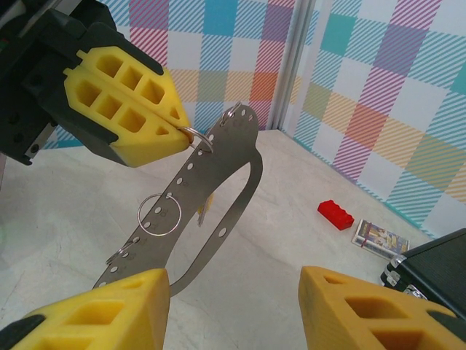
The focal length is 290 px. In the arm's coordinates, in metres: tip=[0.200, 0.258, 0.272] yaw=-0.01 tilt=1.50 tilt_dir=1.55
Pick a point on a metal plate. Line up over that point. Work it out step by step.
Metal plate: pixel (235, 136)
Where the gripper would land: below the picture
Error right in the picture ≈ 0.000 m
Error up in the picture ≈ 0.105 m
Picture right, in the arm's axes = (cos(yaw), sin(yaw)) = (cos(-0.01), sin(-0.01)) = (1.000, -0.010)
Picture up, in the arm's axes = (-sin(yaw), cos(yaw)) = (0.010, 1.000)
Move = error right · picture right + error up · picture up = 0.000 · (1.000, -0.010) + 0.105 · (0.010, 1.000) = (0.001, 0.105) m
Target = tip + move = (0.200, 0.258) + (0.001, 0.105) = (0.201, 0.363) m
Length of the move = √(0.001² + 0.105²) = 0.105 m
Lined up before the move (within 0.02 m)? 0.105 ≥ 0.02, so no
